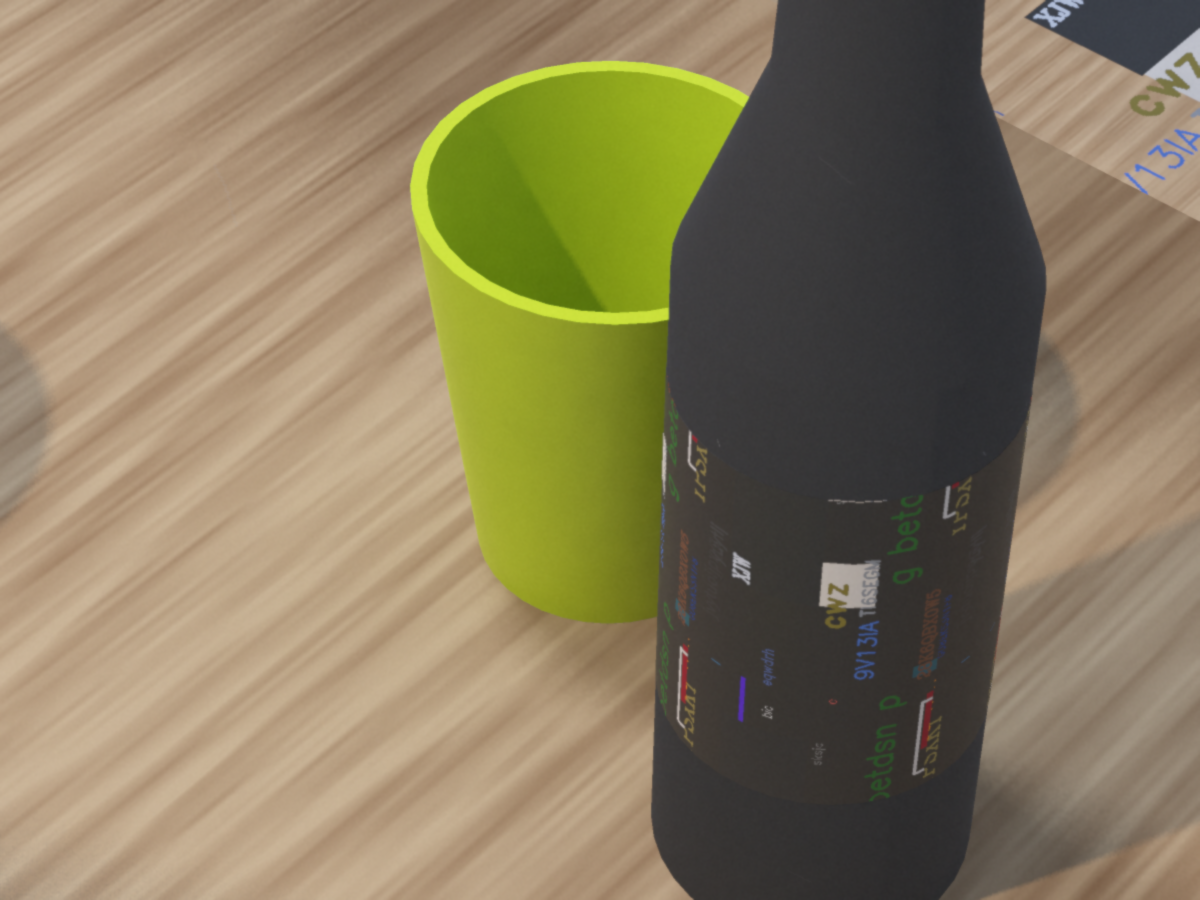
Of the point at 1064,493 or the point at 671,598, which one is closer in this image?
the point at 671,598

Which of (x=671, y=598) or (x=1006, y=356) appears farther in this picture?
(x=671, y=598)

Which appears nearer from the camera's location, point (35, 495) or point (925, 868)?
point (925, 868)

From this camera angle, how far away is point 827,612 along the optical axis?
0.556 meters

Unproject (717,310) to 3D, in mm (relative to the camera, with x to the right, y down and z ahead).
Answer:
(18, -22, 527)

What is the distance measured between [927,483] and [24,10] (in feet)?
1.152

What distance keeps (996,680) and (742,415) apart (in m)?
0.151

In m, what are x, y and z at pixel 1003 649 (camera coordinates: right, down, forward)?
(0.079, 0.039, 0.670)

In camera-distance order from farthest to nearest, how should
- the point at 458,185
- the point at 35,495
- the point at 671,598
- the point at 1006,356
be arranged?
the point at 35,495
the point at 458,185
the point at 671,598
the point at 1006,356

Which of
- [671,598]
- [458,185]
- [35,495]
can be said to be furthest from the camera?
[35,495]

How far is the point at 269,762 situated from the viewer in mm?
647

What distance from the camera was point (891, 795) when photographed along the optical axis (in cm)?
59.1

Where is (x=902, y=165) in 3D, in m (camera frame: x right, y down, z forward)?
(0.045, -0.042, 0.505)

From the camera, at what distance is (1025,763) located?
2.130 feet

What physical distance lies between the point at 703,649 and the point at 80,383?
0.649 feet

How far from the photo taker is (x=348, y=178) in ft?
2.524

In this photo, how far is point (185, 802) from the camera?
2.100 feet

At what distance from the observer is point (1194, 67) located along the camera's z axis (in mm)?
1931

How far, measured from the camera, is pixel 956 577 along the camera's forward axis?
1.831 ft

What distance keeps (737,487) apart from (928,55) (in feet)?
0.277

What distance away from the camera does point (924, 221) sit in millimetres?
510

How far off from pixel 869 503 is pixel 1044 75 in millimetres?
1420
